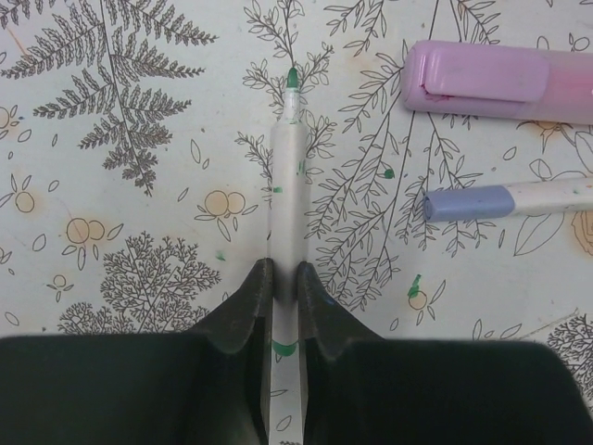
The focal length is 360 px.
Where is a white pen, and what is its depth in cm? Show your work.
Location: (287, 249)
Edge pixels: (284, 355), (289, 70)
Size in pixels = √((289 − 284)² + (355 − 70)²) = 285 px
Real size ≈ 11.5 cm
Distance from the camera = focal length × real size / size in pixels = 360 × 11.5 / 285 = 14.5 cm
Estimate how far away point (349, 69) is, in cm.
13.6
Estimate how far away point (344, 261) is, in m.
0.15
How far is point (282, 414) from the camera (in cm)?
16.7
